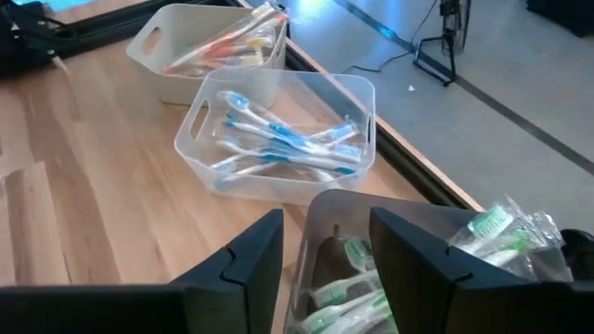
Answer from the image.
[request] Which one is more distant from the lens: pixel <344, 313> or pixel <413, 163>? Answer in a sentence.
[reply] Between pixel <344, 313> and pixel <413, 163>, the more distant from the lens is pixel <413, 163>.
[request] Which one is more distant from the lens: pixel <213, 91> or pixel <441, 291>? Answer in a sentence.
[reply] Between pixel <213, 91> and pixel <441, 291>, the more distant from the lens is pixel <213, 91>.
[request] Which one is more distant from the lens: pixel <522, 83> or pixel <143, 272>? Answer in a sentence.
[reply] Between pixel <522, 83> and pixel <143, 272>, the more distant from the lens is pixel <522, 83>.
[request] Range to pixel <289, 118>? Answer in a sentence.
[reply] Pixel <289, 118> appears at a camera distance of 16.6 inches.
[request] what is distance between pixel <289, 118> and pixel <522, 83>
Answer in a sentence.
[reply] distance from pixel <289, 118> to pixel <522, 83> is roughly 74.8 inches
